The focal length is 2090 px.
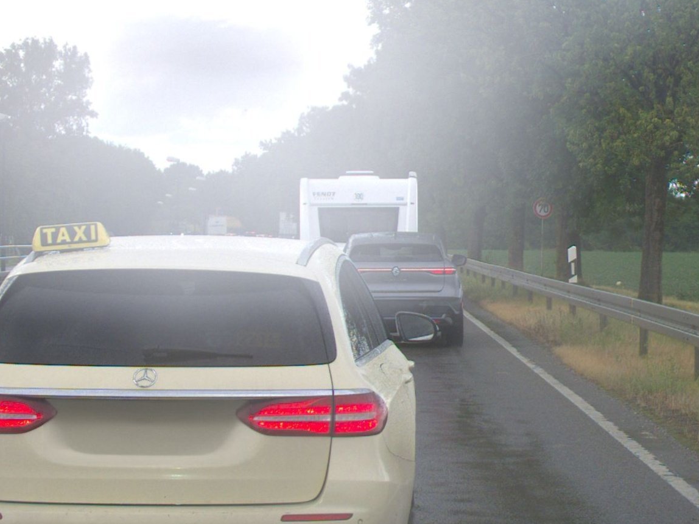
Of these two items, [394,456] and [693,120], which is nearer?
[394,456]

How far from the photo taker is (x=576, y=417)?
16.8m

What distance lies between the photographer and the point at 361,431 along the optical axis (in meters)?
7.11

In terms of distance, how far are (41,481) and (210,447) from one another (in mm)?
572

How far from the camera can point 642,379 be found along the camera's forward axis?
786 inches

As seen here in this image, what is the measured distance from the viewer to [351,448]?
7068 millimetres

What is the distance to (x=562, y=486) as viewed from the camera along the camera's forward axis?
12.8 meters

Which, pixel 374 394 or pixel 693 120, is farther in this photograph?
pixel 693 120

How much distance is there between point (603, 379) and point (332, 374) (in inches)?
559

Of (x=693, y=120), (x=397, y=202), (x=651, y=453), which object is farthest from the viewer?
(x=693, y=120)

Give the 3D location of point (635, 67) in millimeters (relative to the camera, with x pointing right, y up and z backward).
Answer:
(5957, 4021, -43262)

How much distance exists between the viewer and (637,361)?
73.9 feet

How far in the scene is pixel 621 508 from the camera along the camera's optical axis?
444 inches

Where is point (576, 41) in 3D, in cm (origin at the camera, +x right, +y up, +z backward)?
(495, 480, -4543)

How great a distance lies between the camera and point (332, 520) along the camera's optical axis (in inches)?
275

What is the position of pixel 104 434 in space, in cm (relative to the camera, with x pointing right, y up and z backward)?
(-83, -58, -708)

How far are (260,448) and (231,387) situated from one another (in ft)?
0.73

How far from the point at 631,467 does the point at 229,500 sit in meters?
6.74

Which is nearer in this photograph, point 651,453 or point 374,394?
point 374,394

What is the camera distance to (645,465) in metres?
13.3

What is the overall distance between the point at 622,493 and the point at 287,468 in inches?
212

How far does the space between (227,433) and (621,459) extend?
7.02 metres

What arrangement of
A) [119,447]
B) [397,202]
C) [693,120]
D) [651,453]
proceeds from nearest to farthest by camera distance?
[119,447], [651,453], [397,202], [693,120]
